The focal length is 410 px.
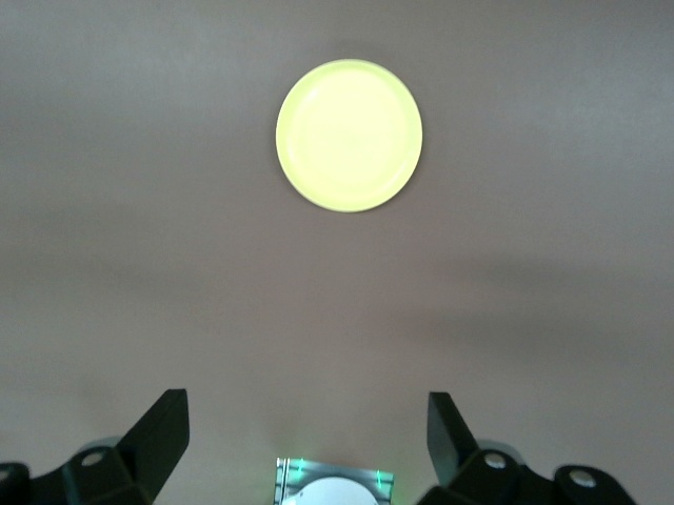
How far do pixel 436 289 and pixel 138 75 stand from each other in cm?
48.8

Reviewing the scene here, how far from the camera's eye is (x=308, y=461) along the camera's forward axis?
0.664 meters

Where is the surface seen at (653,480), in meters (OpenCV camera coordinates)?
(0.487, 0.351, 0.628)

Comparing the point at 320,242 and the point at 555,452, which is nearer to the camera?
the point at 320,242

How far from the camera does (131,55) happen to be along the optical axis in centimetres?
51.6

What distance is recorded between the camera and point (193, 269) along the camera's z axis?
58.8cm

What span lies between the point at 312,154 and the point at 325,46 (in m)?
0.130

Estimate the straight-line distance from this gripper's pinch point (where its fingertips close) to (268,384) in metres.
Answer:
0.498

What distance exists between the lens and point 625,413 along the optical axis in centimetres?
60.2

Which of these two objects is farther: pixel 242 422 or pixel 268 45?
pixel 242 422

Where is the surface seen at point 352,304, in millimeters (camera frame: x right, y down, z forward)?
(18, 72, 586)

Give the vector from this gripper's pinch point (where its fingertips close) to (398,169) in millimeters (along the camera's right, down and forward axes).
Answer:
(87, -168, 361)

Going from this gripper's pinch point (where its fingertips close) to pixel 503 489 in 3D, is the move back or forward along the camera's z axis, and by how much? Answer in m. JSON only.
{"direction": "back", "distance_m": 0.070}

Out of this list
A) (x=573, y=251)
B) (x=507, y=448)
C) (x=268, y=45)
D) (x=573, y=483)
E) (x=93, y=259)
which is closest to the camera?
(x=573, y=483)

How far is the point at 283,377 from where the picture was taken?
24.61 inches

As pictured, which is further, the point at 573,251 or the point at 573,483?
the point at 573,251

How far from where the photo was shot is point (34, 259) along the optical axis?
60.0 cm

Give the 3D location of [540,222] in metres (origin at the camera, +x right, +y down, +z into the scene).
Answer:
(0.266, -0.042, 0.537)

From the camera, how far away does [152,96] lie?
52.7 cm

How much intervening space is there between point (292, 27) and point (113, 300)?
0.462m

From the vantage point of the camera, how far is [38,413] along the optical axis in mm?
675

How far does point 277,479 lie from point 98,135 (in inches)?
23.50

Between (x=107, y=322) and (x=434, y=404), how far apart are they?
62.1cm

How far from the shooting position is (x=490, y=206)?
1.761ft

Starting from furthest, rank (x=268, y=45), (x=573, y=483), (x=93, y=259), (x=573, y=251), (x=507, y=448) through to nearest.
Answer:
(x=507, y=448) → (x=93, y=259) → (x=573, y=251) → (x=268, y=45) → (x=573, y=483)

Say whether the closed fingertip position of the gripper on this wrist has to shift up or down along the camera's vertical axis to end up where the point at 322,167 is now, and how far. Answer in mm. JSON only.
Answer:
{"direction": "up", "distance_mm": 173}

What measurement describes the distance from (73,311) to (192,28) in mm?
448
